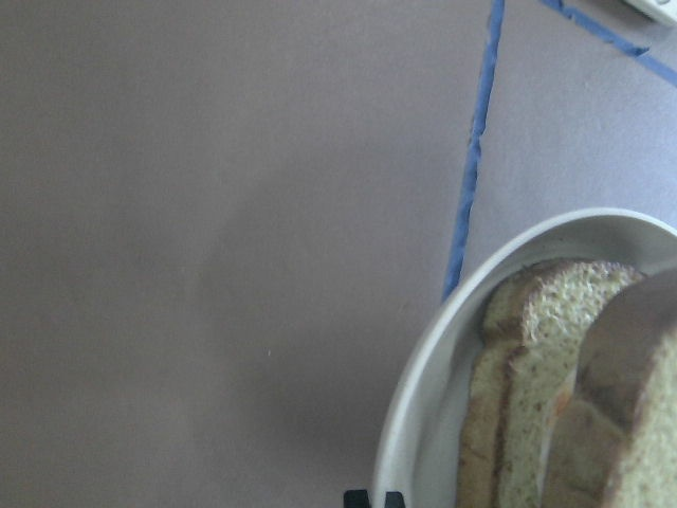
Prompt: how far away is point (x=214, y=312) from the camera in this shot
a: 22 cm b: 36 cm
Response: a

Prompt: How far away does point (x=99, y=478) sit from the point where this was shot?
a: 12 cm b: 8 cm c: 5 cm d: 19 cm
Response: d

Prompt: i need the depth for point (x=103, y=196)
a: 20 cm b: 34 cm c: 12 cm d: 57 cm
Response: a

Prompt: How far into the scene is point (x=36, y=423), counting from the camera?
a: 19 cm b: 8 cm c: 5 cm d: 12 cm
Response: a

Prompt: How much is the distance from point (x=99, y=478) to point (x=214, y=312)?
a: 2 cm b: 8 cm c: 16 cm d: 4 cm
Response: b

Prompt: Which is the far one, point (x=354, y=276) or point (x=149, y=135)?
a: point (x=149, y=135) b: point (x=354, y=276)
Response: b

Prompt: So how far away from us is point (x=117, y=436) in this picture?
a: 20 cm b: 38 cm
Response: a

